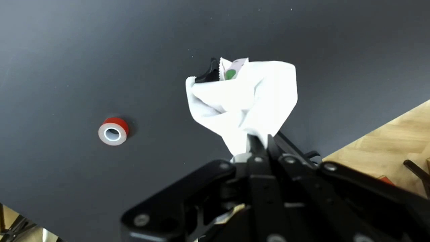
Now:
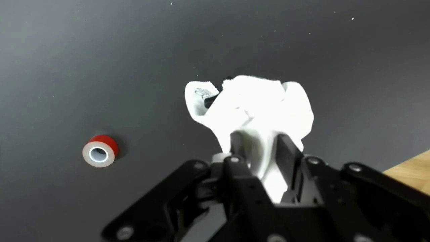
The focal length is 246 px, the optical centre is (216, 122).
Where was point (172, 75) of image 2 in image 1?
[170, 59]
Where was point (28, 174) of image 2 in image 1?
[53, 156]
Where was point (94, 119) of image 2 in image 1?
[105, 103]
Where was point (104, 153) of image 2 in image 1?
[117, 133]
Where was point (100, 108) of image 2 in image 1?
[110, 93]
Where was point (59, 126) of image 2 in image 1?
[76, 112]
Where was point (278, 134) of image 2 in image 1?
moved
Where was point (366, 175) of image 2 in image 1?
on the gripper
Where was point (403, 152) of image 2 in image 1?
[388, 114]
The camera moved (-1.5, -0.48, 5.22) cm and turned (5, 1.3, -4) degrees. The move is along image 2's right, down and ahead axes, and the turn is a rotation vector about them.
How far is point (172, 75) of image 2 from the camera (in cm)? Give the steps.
Match in image 1: (170, 59)
Lens distortion: small
Corrected for the turn = (170, 59) rotated by (-5, -1.3, 4) degrees = (169, 78)
Shift in x = 169 - 172 = -3 px, too small to triangulate
Depth by eye ≈ 39.9 cm
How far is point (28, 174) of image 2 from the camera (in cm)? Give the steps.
Match in image 1: (53, 156)
Lens distortion: small
Corrected for the turn = (53, 156) rotated by (-5, -1.3, 4) degrees = (40, 167)
Shift in x = 40 - 28 = 12 px
Pixels from centre = 40 - 216 = -176 px
Depth = (focal length · move right - pixels from centre · move ahead) / shift = (246 · (-1.5) - (-176) · 5.22) / 12 = (-369 - (-918.72)) / 12 = 549.72 / 12 = 45.8 cm
